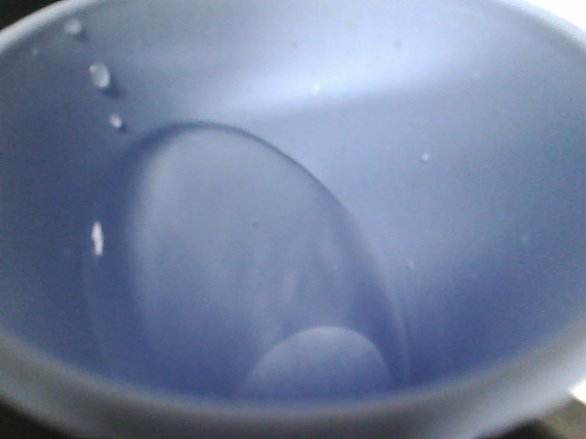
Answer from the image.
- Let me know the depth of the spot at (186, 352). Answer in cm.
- approximately 13.6 cm
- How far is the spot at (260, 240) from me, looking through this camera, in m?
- approximately 0.151 m
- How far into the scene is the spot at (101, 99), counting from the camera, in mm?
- approximately 144 mm
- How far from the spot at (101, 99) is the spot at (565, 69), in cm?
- approximately 14.4 cm
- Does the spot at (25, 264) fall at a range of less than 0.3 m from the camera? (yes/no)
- yes
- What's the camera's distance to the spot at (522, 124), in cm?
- approximately 14.0 cm
